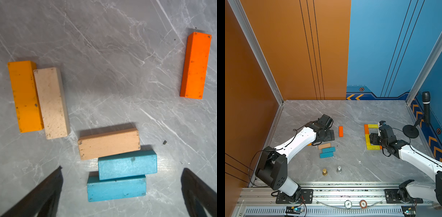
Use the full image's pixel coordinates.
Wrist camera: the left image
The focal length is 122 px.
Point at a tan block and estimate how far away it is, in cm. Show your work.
Location: (108, 144)
Edges: (79, 149), (139, 138)
Apparent size = sqrt((139 - 79)^2 + (149 - 138)^2) = 61 px
Actual size ≈ 8.8 cm
Depth = focal length * actual size / apparent size = 122 * 8.8 / 61 = 17.6 cm
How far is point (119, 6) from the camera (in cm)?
17.4
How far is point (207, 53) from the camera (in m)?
0.18
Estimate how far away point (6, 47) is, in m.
0.16
